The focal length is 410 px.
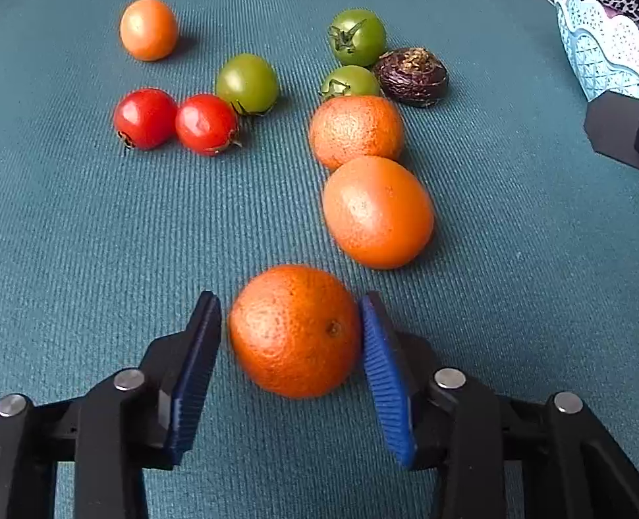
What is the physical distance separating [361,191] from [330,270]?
0.033m

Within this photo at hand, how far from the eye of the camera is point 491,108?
8.54 inches

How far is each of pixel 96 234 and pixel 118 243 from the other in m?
0.011

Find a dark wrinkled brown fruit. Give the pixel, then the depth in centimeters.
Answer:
[411,76], 19.1 centimeters

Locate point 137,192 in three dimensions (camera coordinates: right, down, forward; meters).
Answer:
(-0.076, -0.026, 0.155)

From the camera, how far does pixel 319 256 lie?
0.498 feet

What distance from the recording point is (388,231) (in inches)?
5.18

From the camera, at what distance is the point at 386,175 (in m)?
0.134

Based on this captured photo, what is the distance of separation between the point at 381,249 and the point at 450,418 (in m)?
0.069

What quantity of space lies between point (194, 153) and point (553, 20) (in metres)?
0.393

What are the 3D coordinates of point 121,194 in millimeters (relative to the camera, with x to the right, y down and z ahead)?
(-82, -25, 153)

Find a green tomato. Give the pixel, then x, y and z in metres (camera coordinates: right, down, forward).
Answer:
[246,83], at (-0.032, -0.079, 0.169)

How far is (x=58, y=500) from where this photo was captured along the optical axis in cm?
9.1

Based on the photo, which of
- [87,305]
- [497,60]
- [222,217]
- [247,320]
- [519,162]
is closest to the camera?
[247,320]

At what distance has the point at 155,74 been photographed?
0.198 m

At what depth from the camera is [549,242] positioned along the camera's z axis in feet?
0.558

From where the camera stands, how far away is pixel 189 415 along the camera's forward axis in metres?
0.079

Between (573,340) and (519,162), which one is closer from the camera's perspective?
(573,340)

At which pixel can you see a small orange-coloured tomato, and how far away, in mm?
(147,29), 184 mm

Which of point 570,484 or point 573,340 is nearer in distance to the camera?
point 570,484
